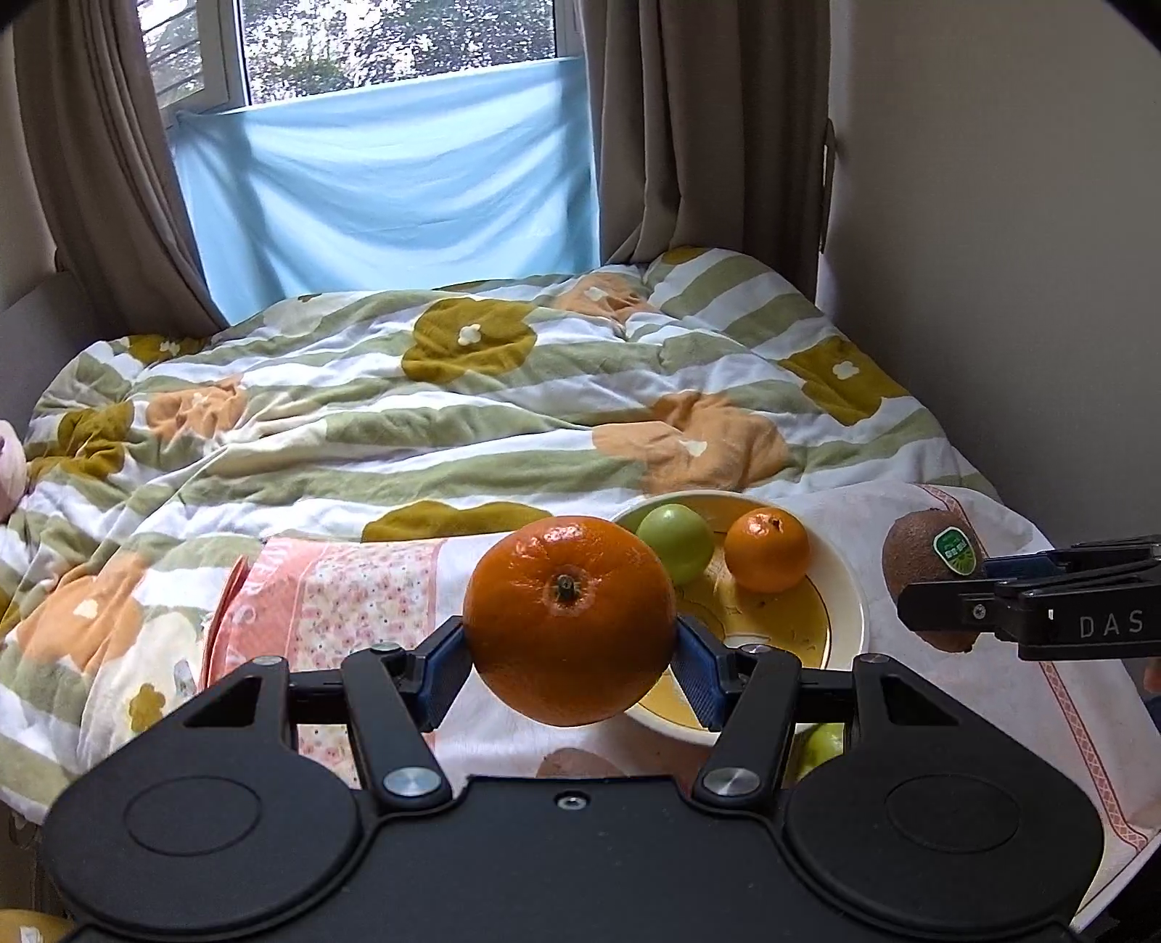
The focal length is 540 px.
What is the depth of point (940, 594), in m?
0.156
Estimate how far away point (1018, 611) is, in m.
0.117
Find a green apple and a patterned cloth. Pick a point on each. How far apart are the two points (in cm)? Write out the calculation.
Green apple: at (679, 543), depth: about 35.1 cm
Patterned cloth: at (349, 603), depth: about 38.2 cm
Difference across the image: about 24.5 cm
Depth difference = 38.2 - 35.1 = 3.1 cm
Distance = sqrt(difference across the image^2 + depth difference^2) = sqrt(24.5^2 + 3.1^2) = 24.7 cm
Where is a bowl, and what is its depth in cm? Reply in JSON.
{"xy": [846, 581], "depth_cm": 34.0}
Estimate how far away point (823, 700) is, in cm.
9.2
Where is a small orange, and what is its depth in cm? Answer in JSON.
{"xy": [768, 550], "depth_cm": 34.2}
